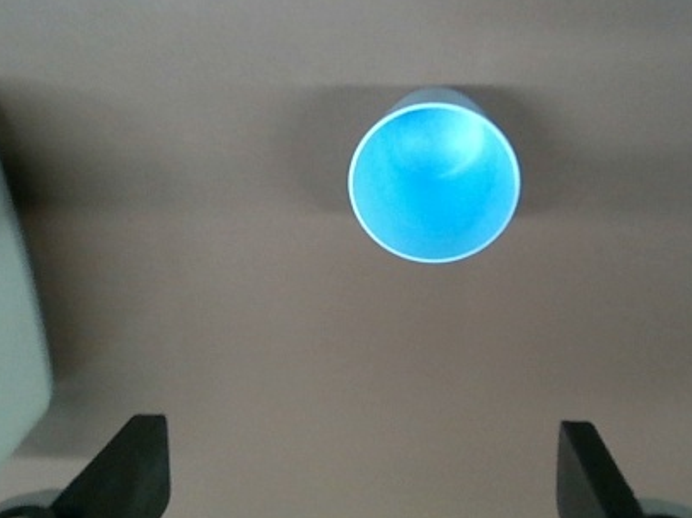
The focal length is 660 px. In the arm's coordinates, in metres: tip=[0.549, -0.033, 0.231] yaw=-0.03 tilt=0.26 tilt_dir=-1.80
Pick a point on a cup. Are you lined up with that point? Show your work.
Cup: pixel (437, 174)
Going straight down, the gripper lands at: (406, 186)
Gap right in the image ≈ 0.016 m
Gap up in the image ≈ 0.002 m
Image right, in the arm's axes = (cos(yaw), sin(yaw)) = (cos(-0.03), sin(-0.03)) = (1.000, -0.030)
Image up, in the arm's axes = (-sin(yaw), cos(yaw)) = (0.030, 1.000)
Move = gap right × image right + gap up × image up = 0.016 × (1.000, -0.030) + 0.002 × (0.030, 1.000) = (0.016, 0.002) m
Target = tip + move = (0.549, -0.033) + (0.016, 0.002) = (0.565, -0.031) m
Length of the move = √(0.016² + 0.002²) = 0.016 m
Lined up (within 0.02 m)? 0.016 < 0.02, so yes
